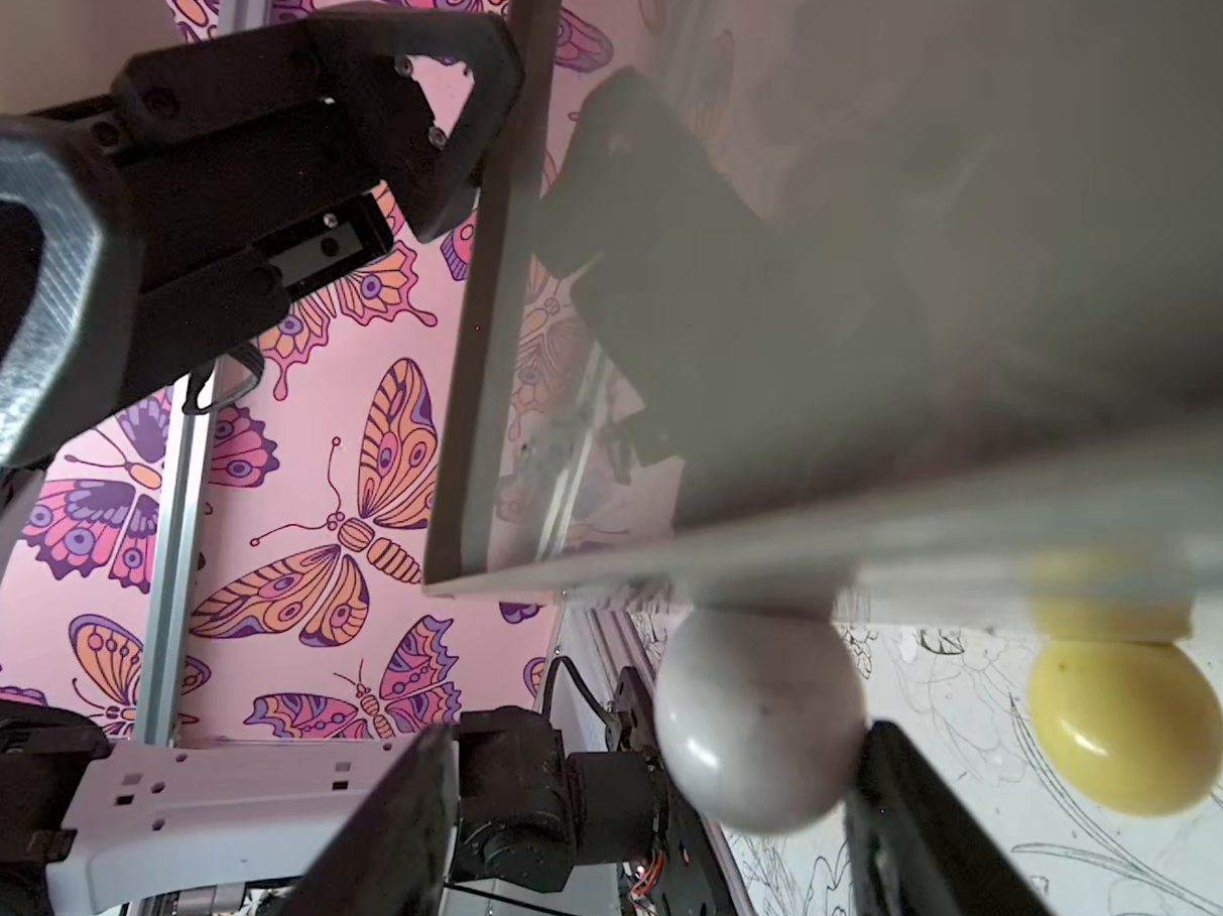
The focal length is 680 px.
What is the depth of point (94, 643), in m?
0.65
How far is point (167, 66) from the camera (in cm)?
15.6
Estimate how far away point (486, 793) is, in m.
0.41
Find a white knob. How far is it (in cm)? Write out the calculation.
Pixel: (753, 718)
Endpoints: (657, 726), (866, 706)
Apparent span = sqrt((866 - 657)^2 + (726 - 706)^2) = 210 px
True span: about 2.5 cm
Depth = focal length * true span / apparent span = 680 * 2.5 / 210 = 8.1 cm
